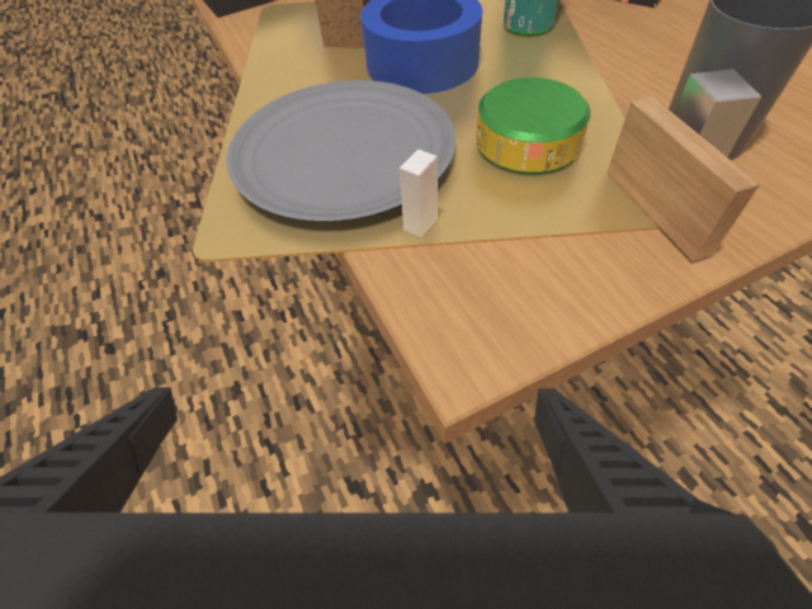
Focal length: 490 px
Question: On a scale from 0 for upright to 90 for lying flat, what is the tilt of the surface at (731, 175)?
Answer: 89°

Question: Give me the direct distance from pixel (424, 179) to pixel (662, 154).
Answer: 15.5 cm

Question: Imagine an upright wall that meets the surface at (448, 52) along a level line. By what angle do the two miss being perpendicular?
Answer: 90°

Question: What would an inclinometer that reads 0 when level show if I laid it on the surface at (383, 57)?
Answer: 90°

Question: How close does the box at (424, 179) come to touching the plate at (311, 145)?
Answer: 0.5 cm

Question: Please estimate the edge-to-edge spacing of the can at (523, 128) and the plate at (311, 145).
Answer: 1.7 cm

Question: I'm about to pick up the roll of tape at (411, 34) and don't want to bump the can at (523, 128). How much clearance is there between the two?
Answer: 6.2 cm

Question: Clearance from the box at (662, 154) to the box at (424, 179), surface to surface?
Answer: 13.9 cm

